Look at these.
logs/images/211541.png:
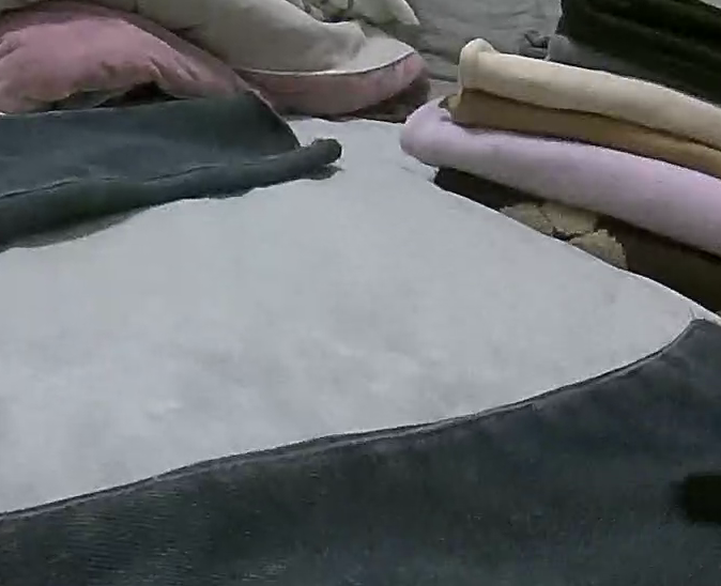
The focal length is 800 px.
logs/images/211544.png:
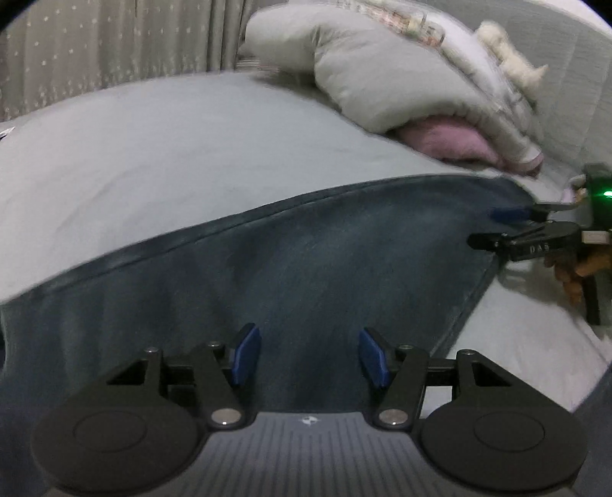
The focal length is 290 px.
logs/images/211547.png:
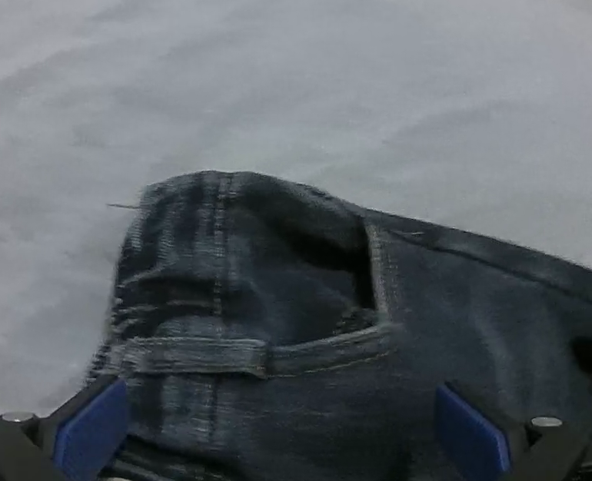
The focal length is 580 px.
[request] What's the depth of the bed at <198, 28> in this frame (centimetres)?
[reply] ~35.6 cm
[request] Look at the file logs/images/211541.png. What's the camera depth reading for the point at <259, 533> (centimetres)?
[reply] ~17.3 cm
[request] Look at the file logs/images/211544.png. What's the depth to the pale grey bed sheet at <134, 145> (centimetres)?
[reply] ~35.4 cm
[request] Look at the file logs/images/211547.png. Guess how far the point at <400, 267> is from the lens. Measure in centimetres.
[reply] ~22.7 cm
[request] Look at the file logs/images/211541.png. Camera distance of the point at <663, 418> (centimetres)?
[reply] ~30.2 cm
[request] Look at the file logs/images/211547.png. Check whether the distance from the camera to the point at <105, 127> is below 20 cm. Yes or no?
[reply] No
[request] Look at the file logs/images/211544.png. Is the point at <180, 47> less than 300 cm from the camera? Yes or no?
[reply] Yes
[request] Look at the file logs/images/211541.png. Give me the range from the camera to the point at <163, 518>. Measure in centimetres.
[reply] ~16.6 cm
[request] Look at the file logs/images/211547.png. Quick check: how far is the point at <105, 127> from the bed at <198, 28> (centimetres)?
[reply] ~12.4 cm
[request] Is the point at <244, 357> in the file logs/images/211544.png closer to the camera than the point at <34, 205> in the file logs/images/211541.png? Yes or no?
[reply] Yes
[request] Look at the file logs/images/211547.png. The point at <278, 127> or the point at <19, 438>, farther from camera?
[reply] The point at <278, 127>
